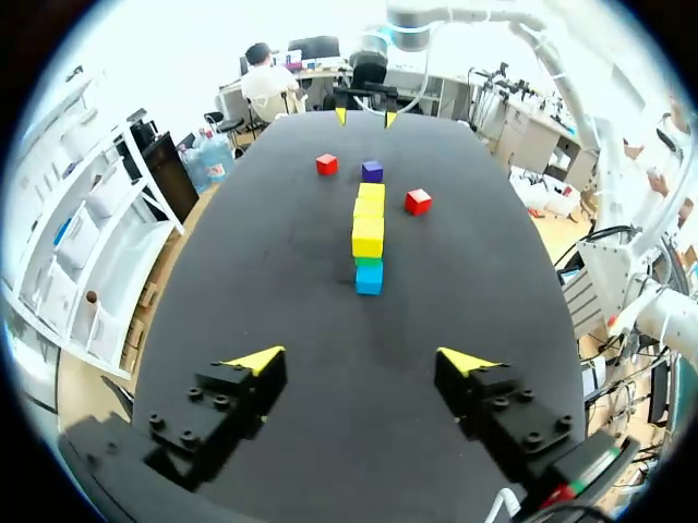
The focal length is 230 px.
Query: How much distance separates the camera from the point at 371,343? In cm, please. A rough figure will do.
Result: About 26 cm.
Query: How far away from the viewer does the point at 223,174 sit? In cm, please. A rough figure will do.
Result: About 173 cm.
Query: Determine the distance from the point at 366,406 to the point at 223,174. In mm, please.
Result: About 2210 mm.
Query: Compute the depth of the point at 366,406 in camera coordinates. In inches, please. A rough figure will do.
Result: About 8 in.
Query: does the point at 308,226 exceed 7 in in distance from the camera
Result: Yes.
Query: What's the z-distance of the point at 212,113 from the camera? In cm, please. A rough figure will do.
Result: About 149 cm.
